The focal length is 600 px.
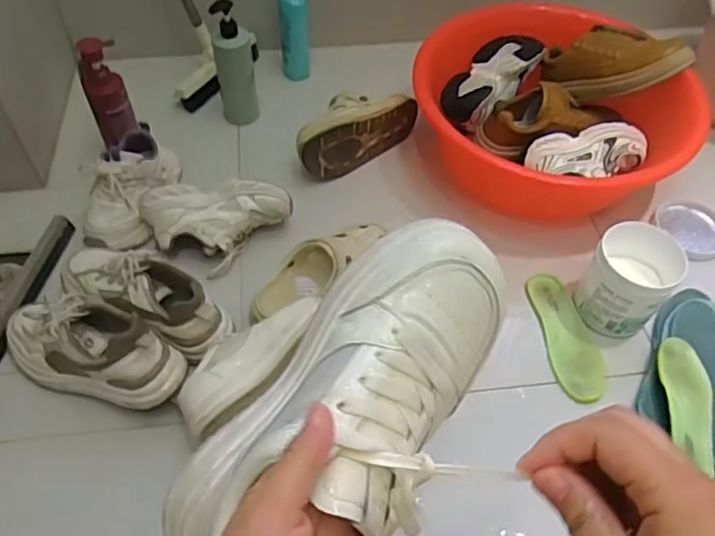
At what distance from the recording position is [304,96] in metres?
1.277

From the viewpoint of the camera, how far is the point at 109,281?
0.864 meters

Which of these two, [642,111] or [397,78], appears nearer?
[642,111]

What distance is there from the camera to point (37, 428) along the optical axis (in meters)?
0.784

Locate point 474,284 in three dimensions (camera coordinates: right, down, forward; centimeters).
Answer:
(6.5, 0.9, 33.3)

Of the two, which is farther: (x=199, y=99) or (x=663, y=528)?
(x=199, y=99)

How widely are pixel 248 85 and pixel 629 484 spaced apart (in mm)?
1038

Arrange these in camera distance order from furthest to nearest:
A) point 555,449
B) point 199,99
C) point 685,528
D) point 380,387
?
point 199,99 → point 380,387 → point 555,449 → point 685,528

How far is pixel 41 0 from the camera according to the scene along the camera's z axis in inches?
43.85

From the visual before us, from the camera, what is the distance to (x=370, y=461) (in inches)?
10.68

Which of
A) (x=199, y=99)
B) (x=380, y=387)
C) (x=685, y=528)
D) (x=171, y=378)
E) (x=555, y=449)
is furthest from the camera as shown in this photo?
(x=199, y=99)

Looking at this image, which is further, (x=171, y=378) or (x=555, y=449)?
(x=171, y=378)

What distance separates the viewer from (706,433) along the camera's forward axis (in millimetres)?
782

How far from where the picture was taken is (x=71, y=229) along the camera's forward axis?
1.019 metres

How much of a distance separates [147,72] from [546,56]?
776 millimetres

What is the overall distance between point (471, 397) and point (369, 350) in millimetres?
628

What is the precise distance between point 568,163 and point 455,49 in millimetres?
307

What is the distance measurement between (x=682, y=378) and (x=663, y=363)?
0.030m

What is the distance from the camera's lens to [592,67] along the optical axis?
107.4cm

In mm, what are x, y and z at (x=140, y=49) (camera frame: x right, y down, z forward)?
(-472, -475, 1312)

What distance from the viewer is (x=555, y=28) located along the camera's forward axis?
1.175 metres

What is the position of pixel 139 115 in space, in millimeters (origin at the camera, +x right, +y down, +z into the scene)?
(-417, -292, 1153)

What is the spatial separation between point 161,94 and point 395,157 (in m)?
0.472
